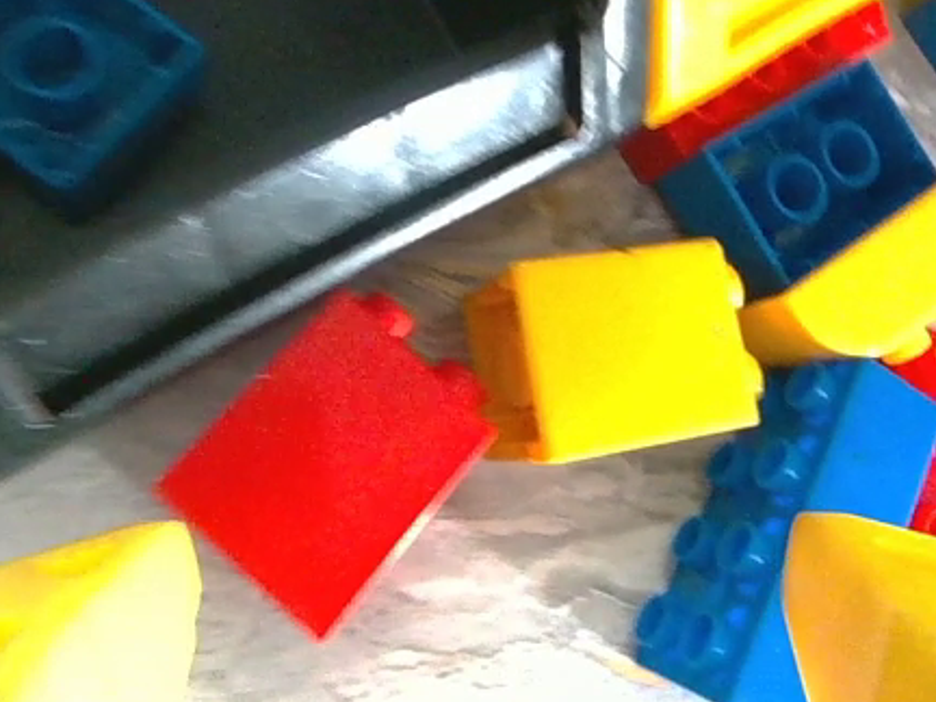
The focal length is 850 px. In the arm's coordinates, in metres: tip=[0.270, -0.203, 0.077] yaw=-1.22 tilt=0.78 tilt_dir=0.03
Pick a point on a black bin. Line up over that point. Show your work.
Black bin: at (313, 189)
Where the gripper would land: (421, 548)
Gap right in the picture ≈ -0.019 m
Gap up in the picture ≈ 0.049 m
Picture right, in the arm's axes = (cos(yaw), sin(yaw)) = (cos(-1.22), sin(-1.22)) = (0.344, -0.939)
Picture up, in the arm's axes = (-sin(yaw), cos(yaw)) = (0.939, 0.344)
Move = gap right × picture right + gap up × picture up = -0.019 × (0.344, -0.939) + 0.049 × (0.939, 0.344) = (0.039, 0.035) m
Target = tip + move = (0.270, -0.203) + (0.039, 0.035) = (0.309, -0.168) m
Length of the move = √(0.039² + 0.035²) = 0.052 m
Lined up already (within 0.02 m)? 0.052 ≥ 0.02, so no
